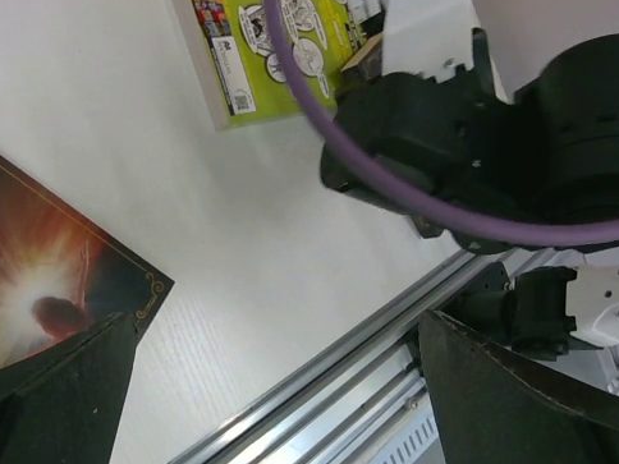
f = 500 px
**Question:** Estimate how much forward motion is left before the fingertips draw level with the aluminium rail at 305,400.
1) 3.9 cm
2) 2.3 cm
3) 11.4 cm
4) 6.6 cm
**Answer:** 3

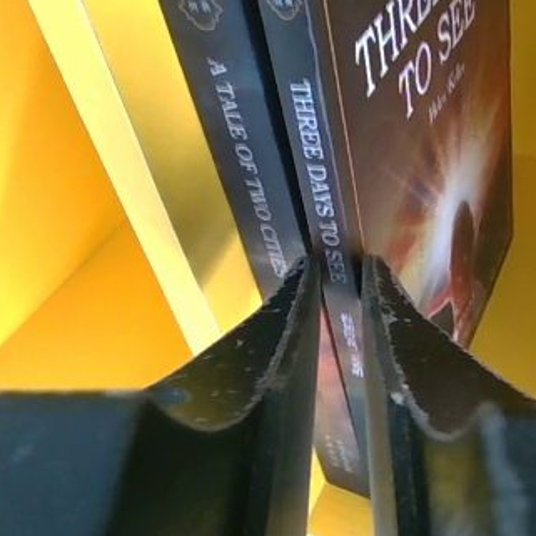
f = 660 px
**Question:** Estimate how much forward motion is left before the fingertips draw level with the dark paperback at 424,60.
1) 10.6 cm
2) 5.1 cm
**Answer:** 2

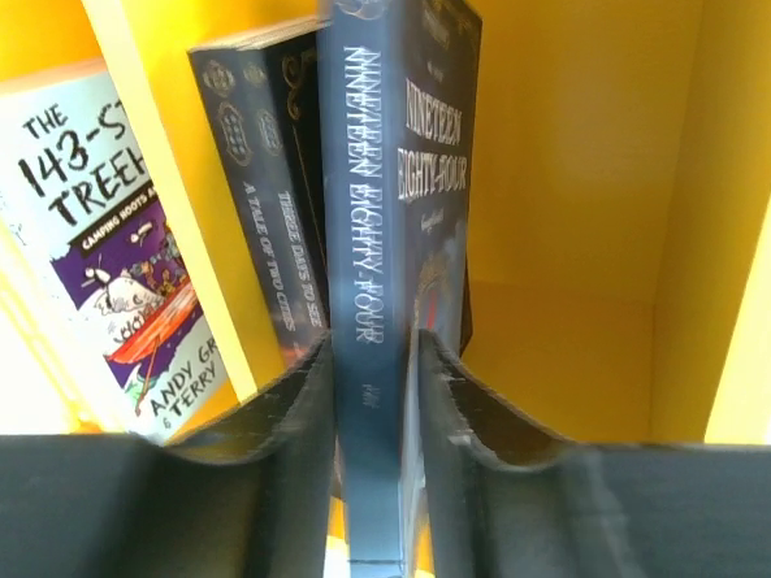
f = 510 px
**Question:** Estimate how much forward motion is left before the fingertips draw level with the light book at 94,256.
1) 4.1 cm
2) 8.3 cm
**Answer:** 2

